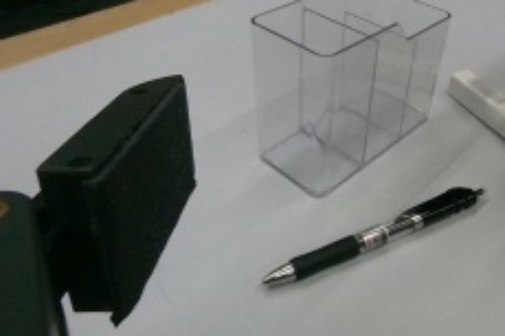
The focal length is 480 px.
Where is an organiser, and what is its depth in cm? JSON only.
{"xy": [352, 80], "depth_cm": 26.1}
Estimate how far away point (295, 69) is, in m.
0.257
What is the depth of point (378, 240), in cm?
26.6
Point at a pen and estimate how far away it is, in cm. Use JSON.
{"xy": [372, 236], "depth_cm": 26.5}
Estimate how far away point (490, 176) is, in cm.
32.1
